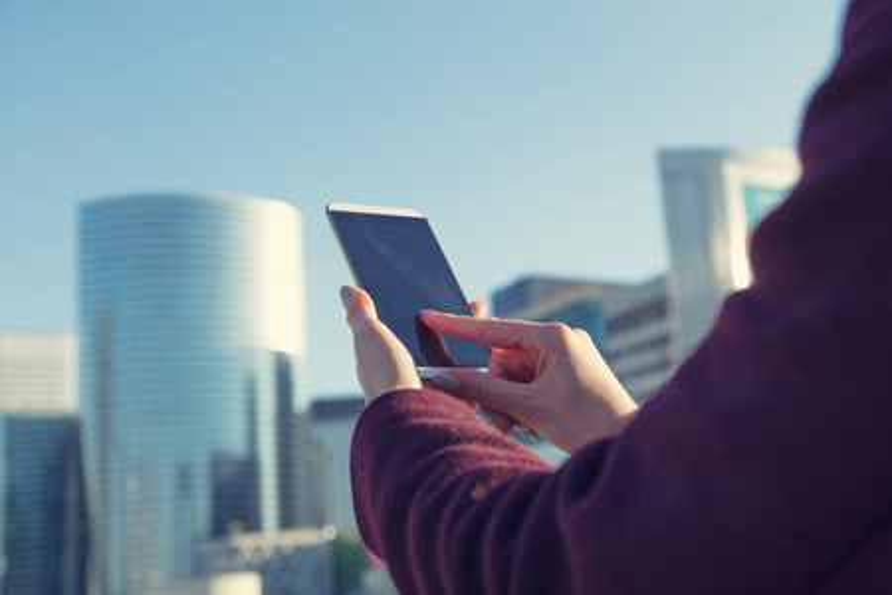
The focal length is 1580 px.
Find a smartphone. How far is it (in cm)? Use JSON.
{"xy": [405, 280], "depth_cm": 112.3}
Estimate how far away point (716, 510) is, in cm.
67.6
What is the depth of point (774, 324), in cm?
67.8
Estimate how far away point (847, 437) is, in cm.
66.8
